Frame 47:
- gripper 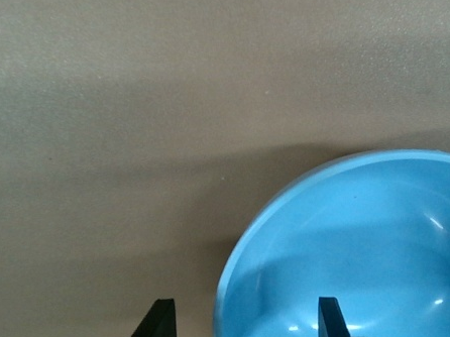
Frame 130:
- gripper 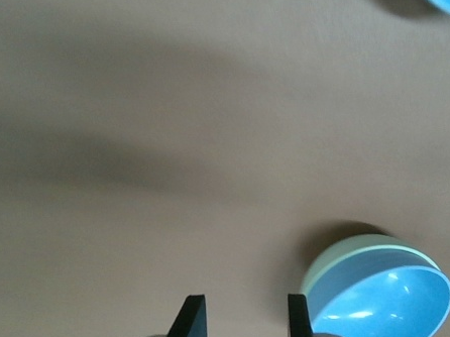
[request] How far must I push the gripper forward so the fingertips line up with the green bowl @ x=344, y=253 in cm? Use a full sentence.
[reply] Looking down the gripper's axis, the fingertips are behind the green bowl @ x=344, y=253 by 15.3 cm.
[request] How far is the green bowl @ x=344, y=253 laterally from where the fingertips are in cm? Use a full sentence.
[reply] With respect to the gripper tips, the lateral displacement of the green bowl @ x=344, y=253 is 6.9 cm to the right.
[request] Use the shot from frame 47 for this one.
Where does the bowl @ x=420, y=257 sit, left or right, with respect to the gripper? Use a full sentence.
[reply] To grasp the bowl @ x=420, y=257, the jaws have to slide right.
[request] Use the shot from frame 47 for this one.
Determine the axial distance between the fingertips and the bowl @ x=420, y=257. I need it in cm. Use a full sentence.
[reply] Measured along the approach axis, the fingertips are short of the bowl @ x=420, y=257 by 2.8 cm.
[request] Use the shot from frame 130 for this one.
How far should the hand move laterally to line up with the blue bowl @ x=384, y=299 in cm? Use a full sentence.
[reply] The left/right gap between the gripper fingers and the blue bowl @ x=384, y=299 measures 11.6 cm to the right.
